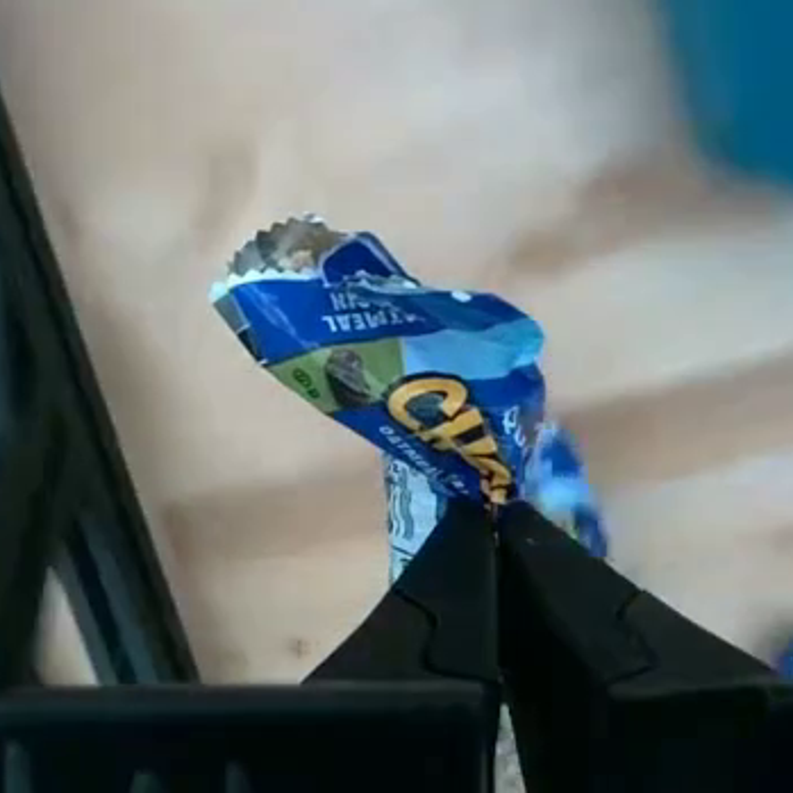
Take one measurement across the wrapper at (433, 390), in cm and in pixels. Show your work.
Real size ≈ 2.9 cm
Opposite edges: (363, 437), (536, 324)
Size in the image = sqrt((536 - 363)^2 + (437 - 324)^2) = 207 px
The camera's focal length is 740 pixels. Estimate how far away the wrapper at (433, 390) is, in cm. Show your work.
Distance = focal length * real size / size in the image = 740 * 2.9 / 207 = 10.4 cm
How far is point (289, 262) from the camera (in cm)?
9.9
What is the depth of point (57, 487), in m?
0.23
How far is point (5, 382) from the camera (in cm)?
22.9
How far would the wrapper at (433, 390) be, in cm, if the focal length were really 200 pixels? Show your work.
Distance = focal length * real size / size in the image = 200 * 2.9 / 207 = 2.8 cm
